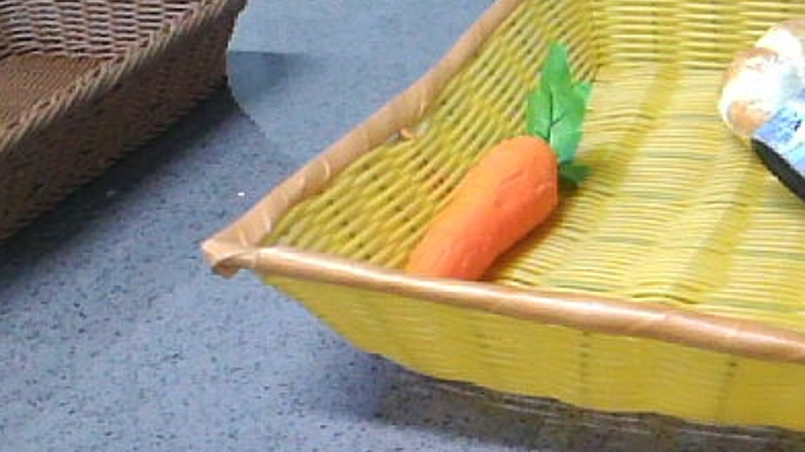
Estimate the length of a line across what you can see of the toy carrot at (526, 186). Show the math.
Actual span ≈ 4.1 cm
Edge pixels: (483, 157), (556, 207)
Span in pixels = √((556 − 483)² + (207 − 157)²) = 88 px
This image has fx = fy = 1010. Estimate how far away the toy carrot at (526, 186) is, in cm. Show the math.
Distance from the camera = focal length × actual span / span in pixels = 1010 × 4.1 / 88 = 47.1 cm
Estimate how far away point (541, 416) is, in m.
0.379
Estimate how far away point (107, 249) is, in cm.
50.9
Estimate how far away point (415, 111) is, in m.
0.476
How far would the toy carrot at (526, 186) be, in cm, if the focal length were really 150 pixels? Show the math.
Distance from the camera = focal length × actual span / span in pixels = 150 × 4.1 / 88 = 7.0 cm
